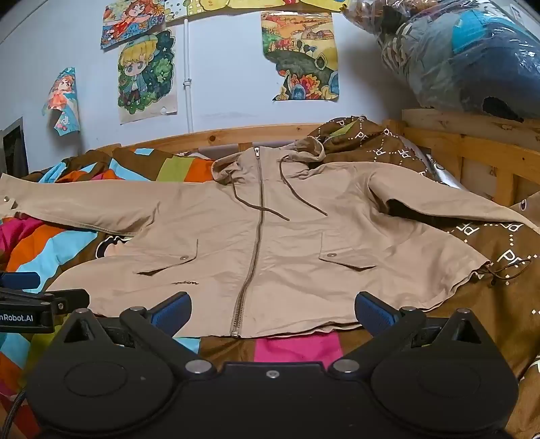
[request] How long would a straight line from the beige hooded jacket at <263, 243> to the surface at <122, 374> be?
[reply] around 0.395 meters
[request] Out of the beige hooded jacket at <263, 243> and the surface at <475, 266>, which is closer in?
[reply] the surface at <475, 266>
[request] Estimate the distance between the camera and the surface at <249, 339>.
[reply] around 0.230 meters
